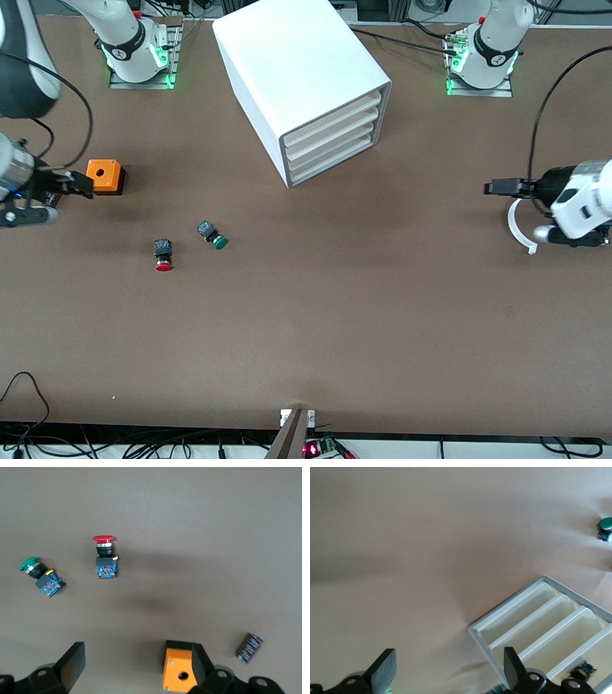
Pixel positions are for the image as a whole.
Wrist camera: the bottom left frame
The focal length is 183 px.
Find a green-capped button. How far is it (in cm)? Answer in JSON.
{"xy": [39, 574], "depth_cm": 34.9}
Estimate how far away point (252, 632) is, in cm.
40.7
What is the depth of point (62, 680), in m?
0.114
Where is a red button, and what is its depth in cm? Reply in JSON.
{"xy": [104, 556], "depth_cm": 34.2}
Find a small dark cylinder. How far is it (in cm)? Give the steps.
Location: (249, 647)
Opposite edges: (239, 659), (257, 636)
Apparent size = sqrt((257 - 239)**2 + (659 - 636)**2) = 29 px
Physical size ~ 6.5 cm
Depth = focal length * physical size / apparent size = 183 * 6.5 / 29 = 41.0 cm
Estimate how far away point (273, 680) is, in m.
0.443
